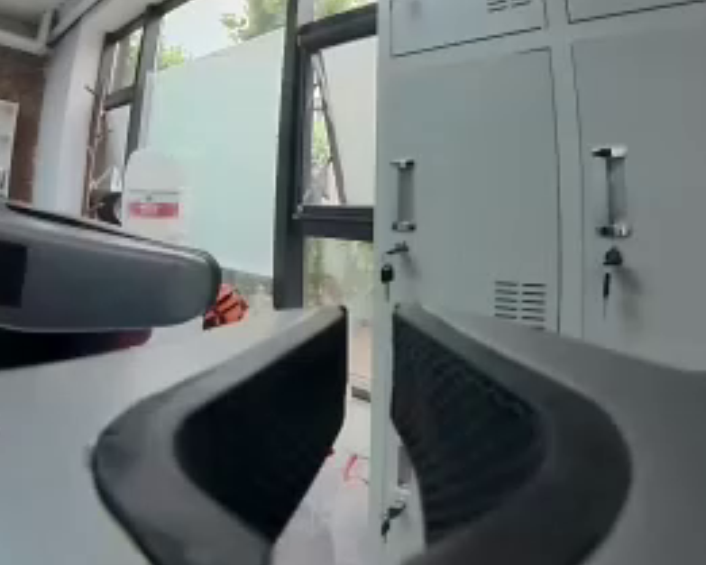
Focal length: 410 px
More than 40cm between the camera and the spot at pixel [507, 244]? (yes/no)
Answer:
yes
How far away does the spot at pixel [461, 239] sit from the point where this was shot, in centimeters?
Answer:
Looks like 57cm.
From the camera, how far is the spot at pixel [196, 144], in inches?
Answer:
Its depth is about 91in.
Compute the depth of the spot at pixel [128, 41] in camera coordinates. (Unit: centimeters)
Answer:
Approximately 295cm.
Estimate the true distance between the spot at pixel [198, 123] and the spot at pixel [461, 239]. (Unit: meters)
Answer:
Roughly 2.21m in a straight line.
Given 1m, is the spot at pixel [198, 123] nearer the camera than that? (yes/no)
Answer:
no
